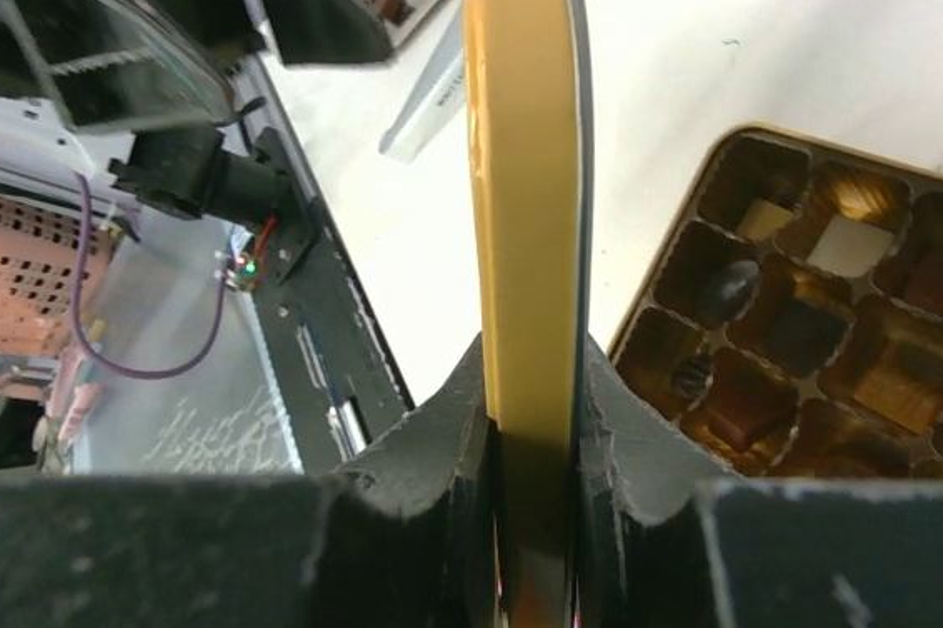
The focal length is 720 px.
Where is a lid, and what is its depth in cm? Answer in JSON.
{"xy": [525, 32], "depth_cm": 7.5}
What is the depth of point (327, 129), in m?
0.683
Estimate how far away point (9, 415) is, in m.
1.499
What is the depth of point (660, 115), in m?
0.419
